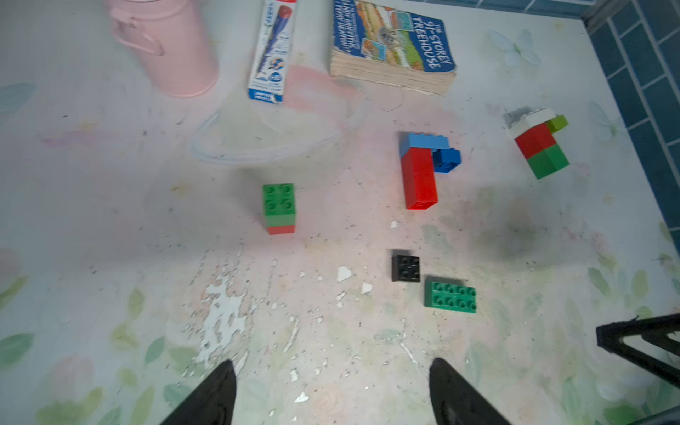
1. What is the forward (approach-axis) distance from the jaw tips to the pink cup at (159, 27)?
0.247 meters
2. How far should you strafe to line up with the pink cup?
Left by 0.179 meters
3. Identify whether the end effector should move up or down in the wrist image to point at the pink cup.
Up
